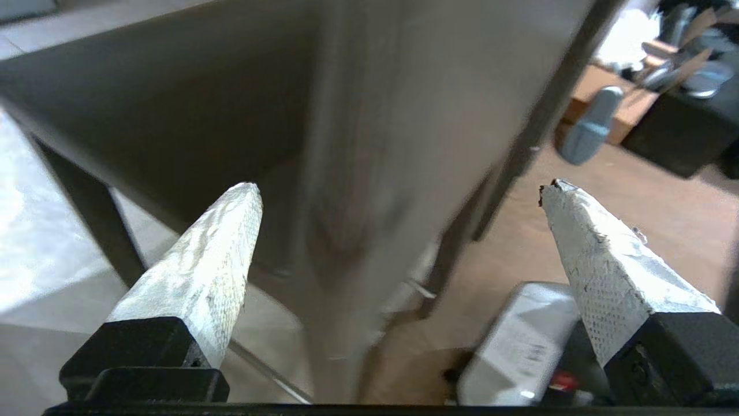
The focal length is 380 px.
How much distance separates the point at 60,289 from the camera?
77.0 centimetres

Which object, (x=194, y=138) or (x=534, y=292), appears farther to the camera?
(x=534, y=292)

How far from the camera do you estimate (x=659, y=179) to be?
138.0 cm

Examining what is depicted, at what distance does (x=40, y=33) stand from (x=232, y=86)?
1543 mm

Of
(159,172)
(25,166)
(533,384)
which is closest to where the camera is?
(159,172)

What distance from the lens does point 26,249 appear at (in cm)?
81.3

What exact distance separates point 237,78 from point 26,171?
3.051 feet

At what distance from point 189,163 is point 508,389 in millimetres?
510

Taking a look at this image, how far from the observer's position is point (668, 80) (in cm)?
124.7

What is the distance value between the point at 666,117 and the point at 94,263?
1720mm

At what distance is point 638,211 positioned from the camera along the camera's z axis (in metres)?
1.244

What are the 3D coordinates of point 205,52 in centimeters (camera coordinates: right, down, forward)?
(-18.2, -17.8, 41.4)

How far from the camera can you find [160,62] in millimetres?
386

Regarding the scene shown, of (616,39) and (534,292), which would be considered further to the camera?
(616,39)

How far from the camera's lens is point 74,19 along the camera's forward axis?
4.805 ft

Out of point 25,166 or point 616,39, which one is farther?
point 616,39

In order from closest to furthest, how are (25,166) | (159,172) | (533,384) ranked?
1. (159,172)
2. (533,384)
3. (25,166)

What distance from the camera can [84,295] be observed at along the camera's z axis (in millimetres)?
769

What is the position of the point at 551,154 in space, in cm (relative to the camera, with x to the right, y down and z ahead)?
(66.0, -21.2, 136.9)

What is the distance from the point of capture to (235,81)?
39.0 cm

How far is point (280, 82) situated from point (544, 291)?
0.542m

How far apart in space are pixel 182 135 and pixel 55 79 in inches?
5.42

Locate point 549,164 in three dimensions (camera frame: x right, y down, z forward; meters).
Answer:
(0.638, -0.170, 1.338)
